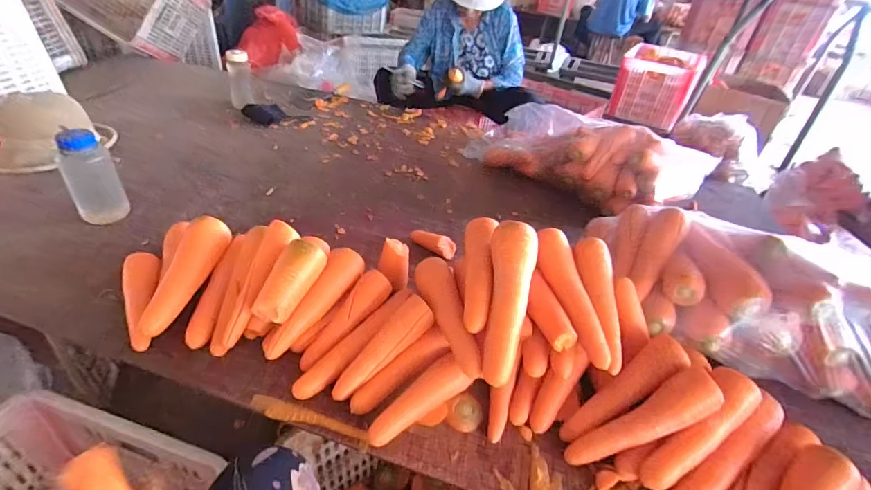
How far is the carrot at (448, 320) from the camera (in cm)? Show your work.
Edge pixels: (423, 259), (481, 376)
Real span ≈ 19.4 cm
Span in the image = √((481 − 423)² + (376 − 259)²) = 131 px
Focal length ≈ 420 px
Depth = focal length × real span ÷ span in the image = 420 × 19.4 ÷ 131 = 62.2 cm
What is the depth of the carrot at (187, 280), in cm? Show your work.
Edge pixels: (219, 220), (142, 333)
Real span ≈ 21.5 cm
Span in the image = √((219 − 142)² + (333 − 220)²) = 137 px
Depth = focal length × real span ÷ span in the image = 420 × 21.5 ÷ 137 = 65.9 cm
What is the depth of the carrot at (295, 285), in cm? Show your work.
Edge pixels: (318, 238), (263, 321)
Real span ≈ 14.9 cm
Span in the image = √((318 − 263)² + (321 − 238)²) = 100 px
Depth = focal length × real span ÷ span in the image = 420 × 14.9 ÷ 100 = 62.6 cm
